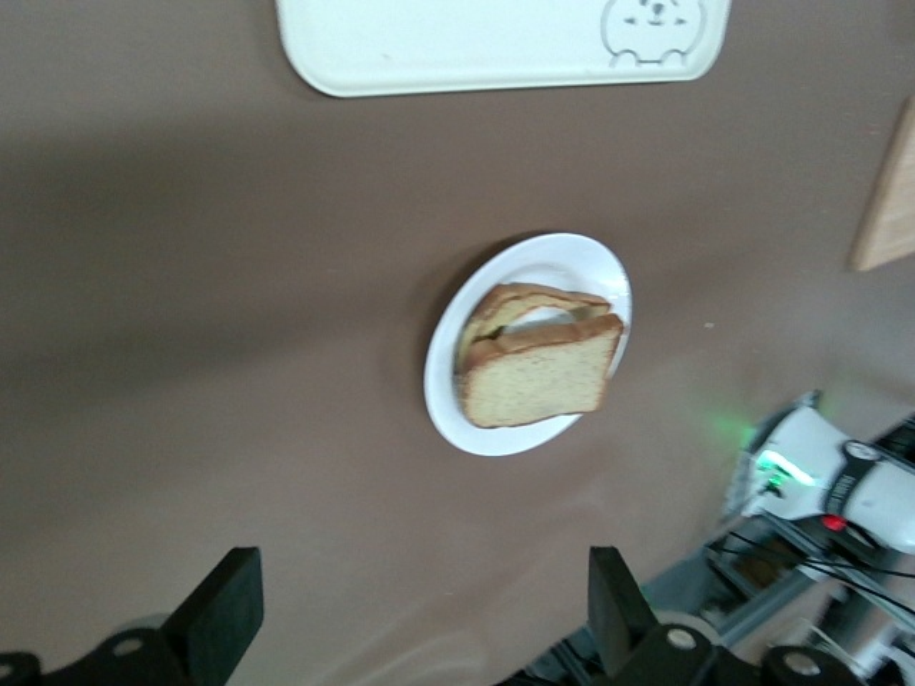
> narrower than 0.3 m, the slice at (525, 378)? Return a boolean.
True
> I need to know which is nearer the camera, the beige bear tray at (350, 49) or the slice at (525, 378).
The beige bear tray
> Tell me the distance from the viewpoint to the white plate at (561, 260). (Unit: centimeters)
About 48.2 cm
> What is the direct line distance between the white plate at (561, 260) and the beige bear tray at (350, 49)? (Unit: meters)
About 0.236 m
